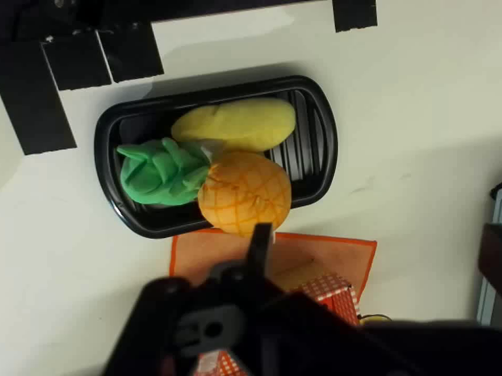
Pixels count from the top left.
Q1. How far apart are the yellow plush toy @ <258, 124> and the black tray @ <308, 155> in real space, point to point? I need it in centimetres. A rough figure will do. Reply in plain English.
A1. Around 10 centimeters, point to point.

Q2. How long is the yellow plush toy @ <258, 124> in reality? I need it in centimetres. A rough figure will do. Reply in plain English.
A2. Maybe 12 centimeters.

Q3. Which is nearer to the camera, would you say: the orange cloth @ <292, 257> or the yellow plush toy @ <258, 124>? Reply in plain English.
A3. The yellow plush toy is closer.

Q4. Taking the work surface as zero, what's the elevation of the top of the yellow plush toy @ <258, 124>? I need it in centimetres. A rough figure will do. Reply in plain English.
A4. It reaches 6 centimeters.

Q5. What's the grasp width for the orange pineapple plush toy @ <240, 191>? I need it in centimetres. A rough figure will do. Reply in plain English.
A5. Something like 9 centimeters.

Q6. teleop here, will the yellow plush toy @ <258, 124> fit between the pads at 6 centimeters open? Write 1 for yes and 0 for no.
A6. 1

